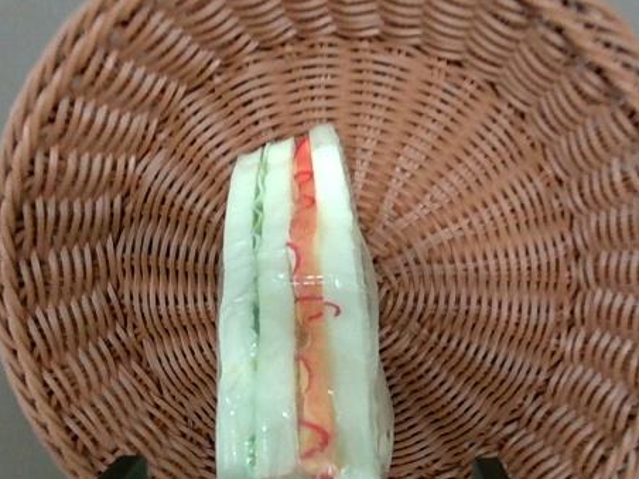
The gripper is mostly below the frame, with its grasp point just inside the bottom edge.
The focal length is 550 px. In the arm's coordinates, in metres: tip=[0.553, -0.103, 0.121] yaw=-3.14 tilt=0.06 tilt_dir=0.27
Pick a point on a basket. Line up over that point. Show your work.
Basket: at (528, 173)
Where the gripper would land: (313, 465)
Gap right in the image ≈ 0.086 m
Gap up in the image ≈ 0.088 m
Image right, in the arm's axes = (cos(yaw), sin(yaw)) = (cos(-3.14), sin(-3.14)) = (-1.000, -0.002)
Image up, in the arm's axes = (-sin(yaw), cos(yaw)) = (0.002, -1.000)
Move = gap right × image right + gap up × image up = 0.086 × (-1.000, -0.002) + 0.088 × (0.002, -1.000) = (-0.086, -0.088) m
Target = tip + move = (0.553, -0.103) + (-0.086, -0.088) = (0.467, -0.191) m
Distance to move = √((-0.086)² + (-0.088)²) = 0.123 m
Already lined up (within 0.02 m)? 0.123 ≥ 0.02, so no
